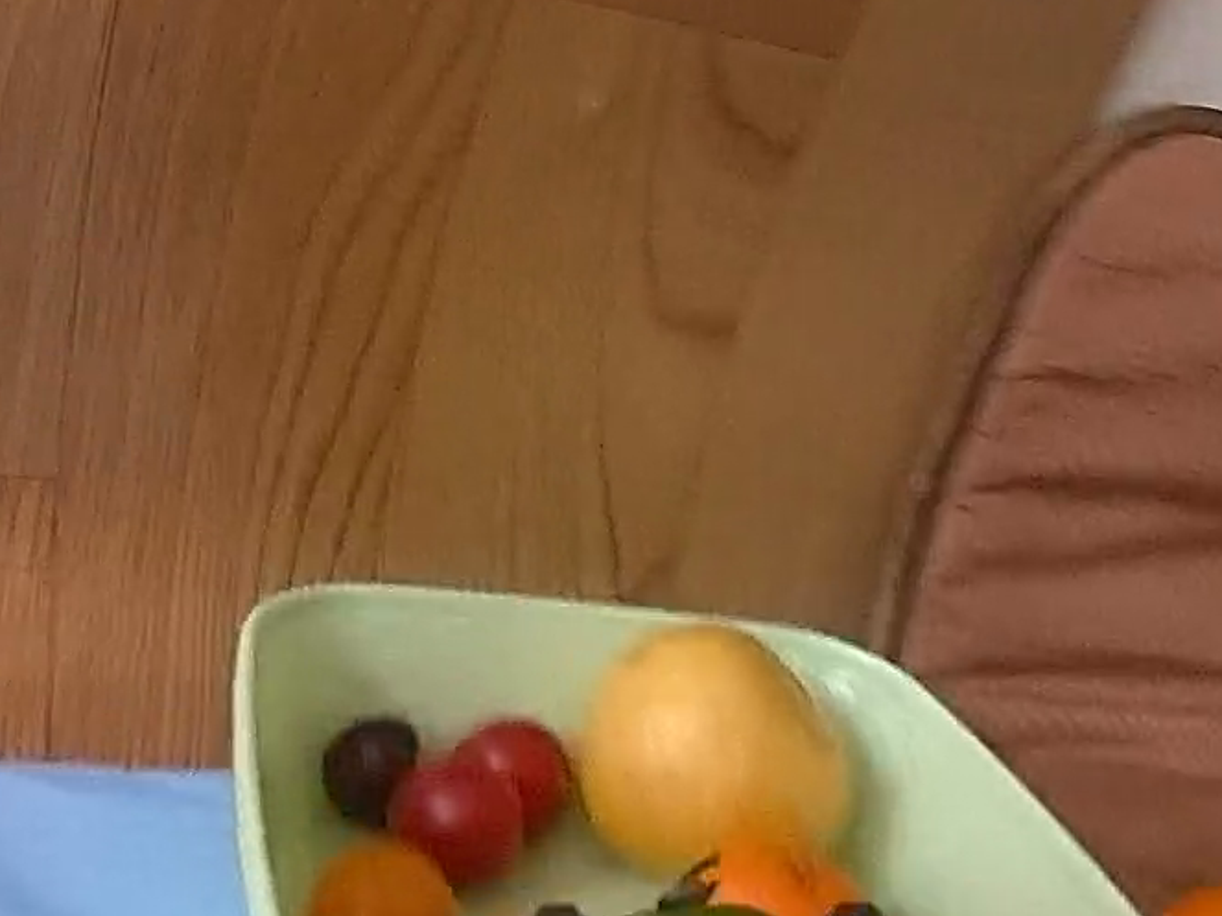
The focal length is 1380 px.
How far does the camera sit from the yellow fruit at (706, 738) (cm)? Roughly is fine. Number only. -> 30
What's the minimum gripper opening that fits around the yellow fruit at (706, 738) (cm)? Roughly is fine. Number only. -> 6
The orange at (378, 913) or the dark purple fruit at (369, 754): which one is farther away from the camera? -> dark purple fruit
